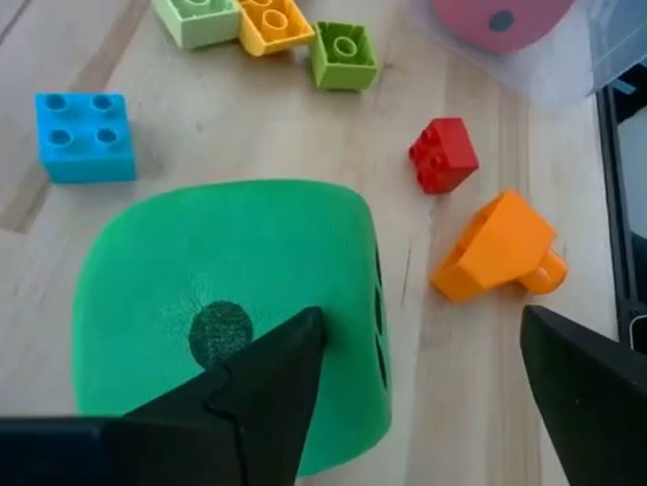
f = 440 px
Measure the width of the red block seen at (442, 151) from the image.
Edge to edge, the red block seen at (442, 151) spans 3.5 centimetres.
depth check: the die vs the blue block seen at (86, 134), which is farther
Given the die and the blue block seen at (86, 134), the farther one from the lens is the blue block.
What distance separates the red block seen at (442, 151) from the camera?
The red block seen at (442, 151) is at a depth of 23.7 centimetres.
